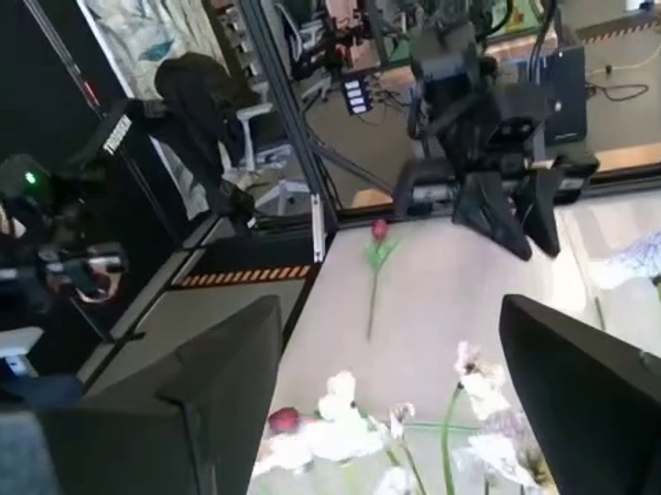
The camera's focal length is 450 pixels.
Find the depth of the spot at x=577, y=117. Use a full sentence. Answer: The distance from the camera to the spot at x=577, y=117 comes out to 8.5 feet.
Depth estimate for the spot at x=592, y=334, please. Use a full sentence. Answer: The spot at x=592, y=334 lies at roughly 0.3 feet from the camera.
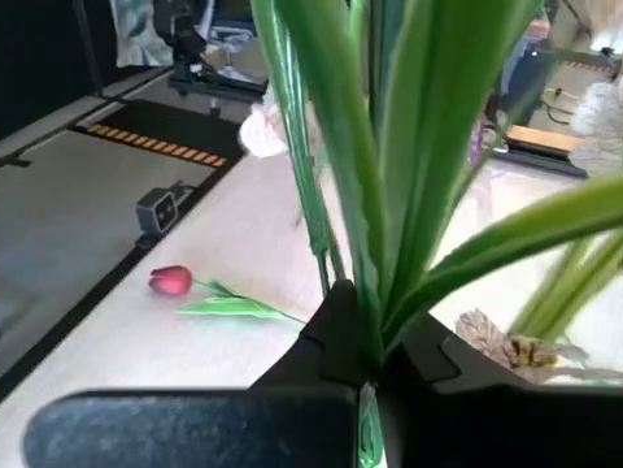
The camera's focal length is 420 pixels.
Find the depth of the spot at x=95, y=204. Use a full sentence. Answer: The distance from the camera to the spot at x=95, y=204 comes out to 6.6 feet.
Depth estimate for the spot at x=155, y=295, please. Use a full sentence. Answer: The spot at x=155, y=295 lies at roughly 1.6 feet from the camera.
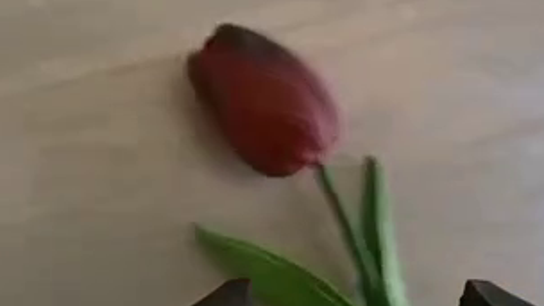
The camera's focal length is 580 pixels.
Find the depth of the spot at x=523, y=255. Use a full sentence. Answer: The distance from the camera to the spot at x=523, y=255 comes out to 0.7 feet.
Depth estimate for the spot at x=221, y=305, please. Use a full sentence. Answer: The spot at x=221, y=305 lies at roughly 0.3 feet from the camera.
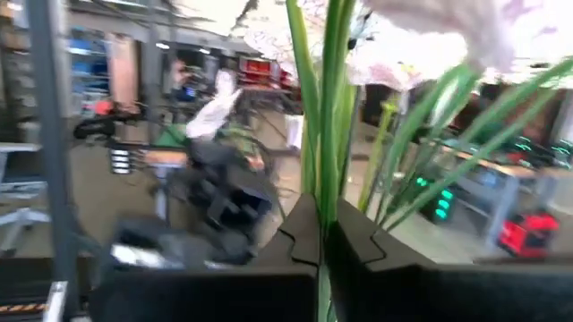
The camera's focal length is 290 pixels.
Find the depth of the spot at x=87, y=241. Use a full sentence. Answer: The distance from the camera to the spot at x=87, y=241 comes out to 2.2 feet.
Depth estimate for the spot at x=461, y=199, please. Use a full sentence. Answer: The spot at x=461, y=199 lies at roughly 11.1 feet from the camera.
